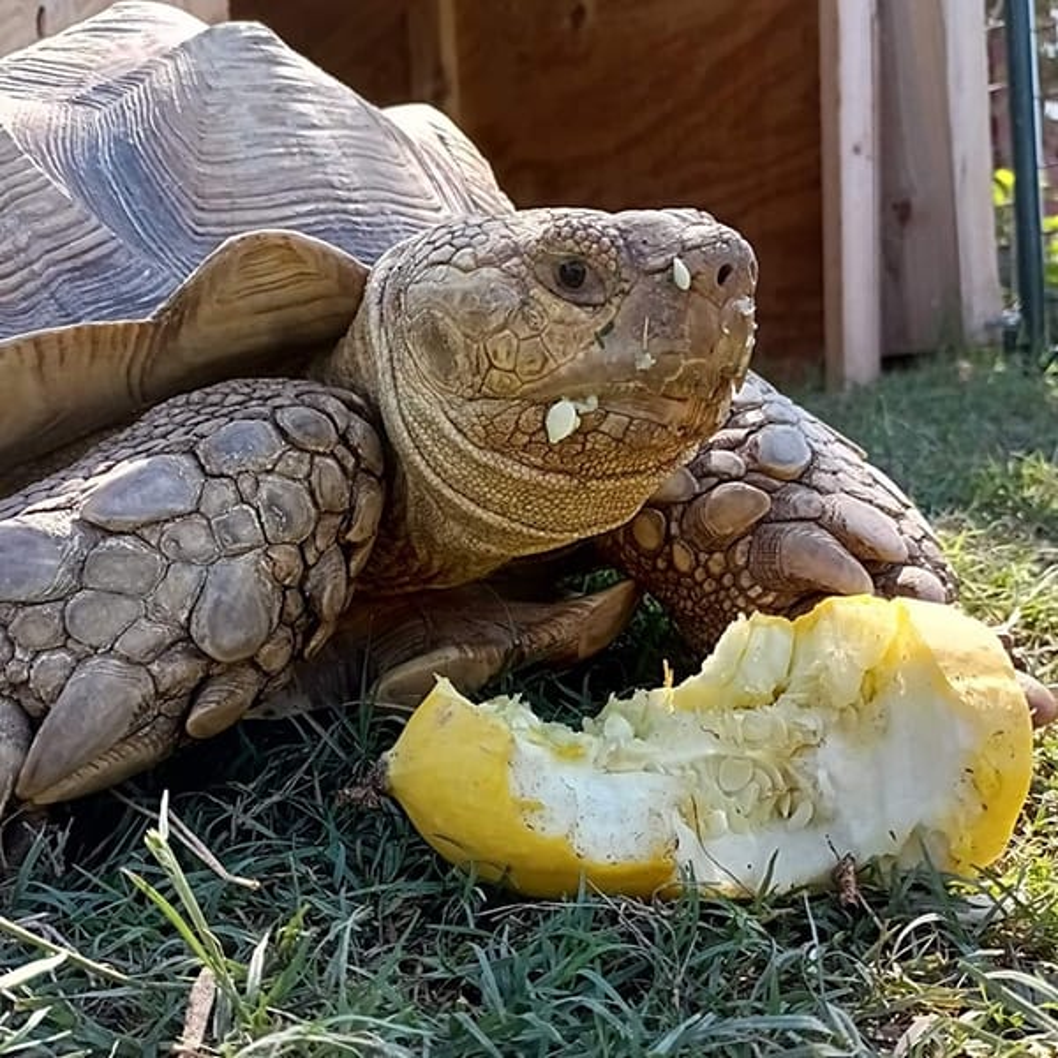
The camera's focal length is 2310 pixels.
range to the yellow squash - 24 inches
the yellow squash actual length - 6 inches
